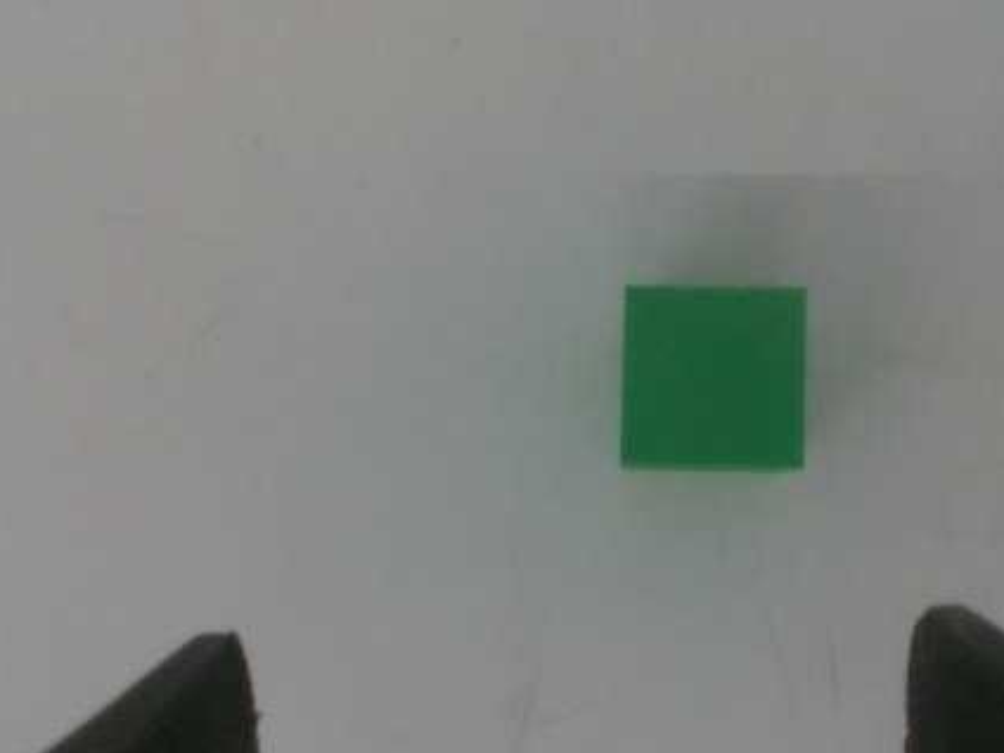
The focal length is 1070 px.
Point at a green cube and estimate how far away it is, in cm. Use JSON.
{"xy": [716, 375], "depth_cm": 28.4}
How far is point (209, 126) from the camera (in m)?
0.350
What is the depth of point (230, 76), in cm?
35.1
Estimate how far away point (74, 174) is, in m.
0.353
